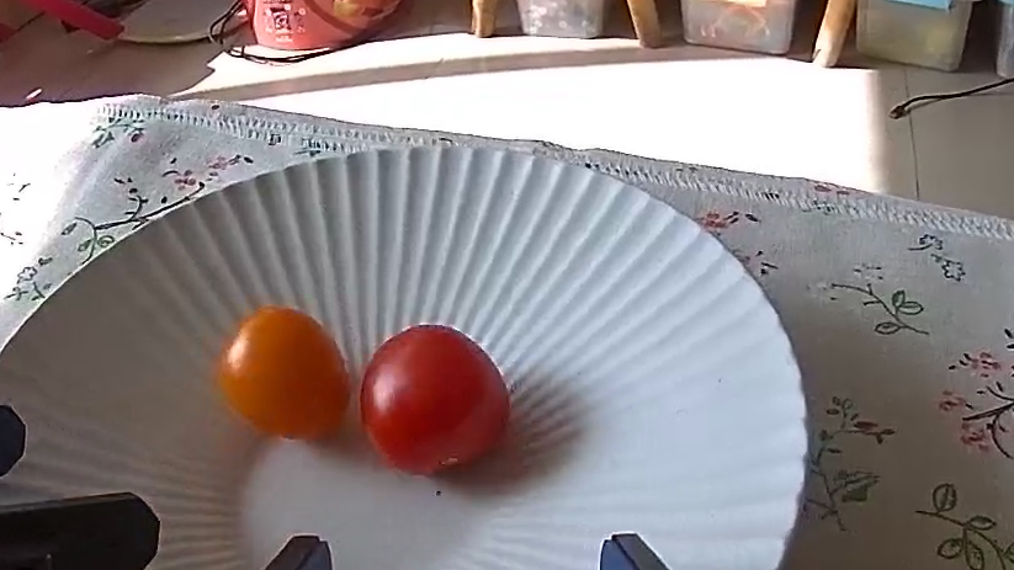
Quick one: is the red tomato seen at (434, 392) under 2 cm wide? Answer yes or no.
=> no
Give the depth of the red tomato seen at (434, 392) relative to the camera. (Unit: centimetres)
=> 22.3 cm
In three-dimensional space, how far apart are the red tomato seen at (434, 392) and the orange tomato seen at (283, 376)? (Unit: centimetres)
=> 4.1 cm
